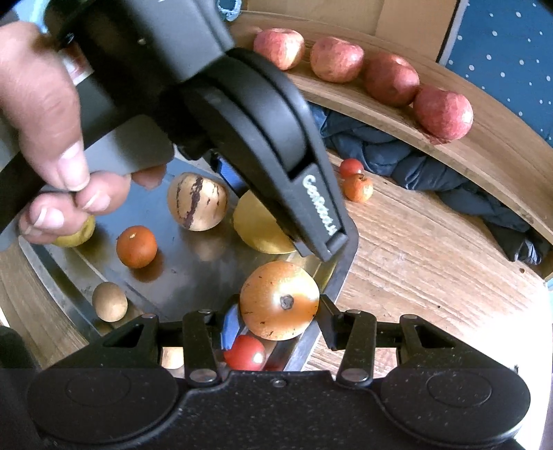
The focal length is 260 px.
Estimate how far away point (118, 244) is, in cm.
16.9
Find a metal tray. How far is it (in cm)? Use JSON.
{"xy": [196, 271], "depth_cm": 19.1}
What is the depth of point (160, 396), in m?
0.045
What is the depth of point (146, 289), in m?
0.175
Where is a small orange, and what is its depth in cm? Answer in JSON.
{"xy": [137, 245], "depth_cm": 16.8}
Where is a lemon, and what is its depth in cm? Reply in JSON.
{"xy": [256, 225], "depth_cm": 17.0}
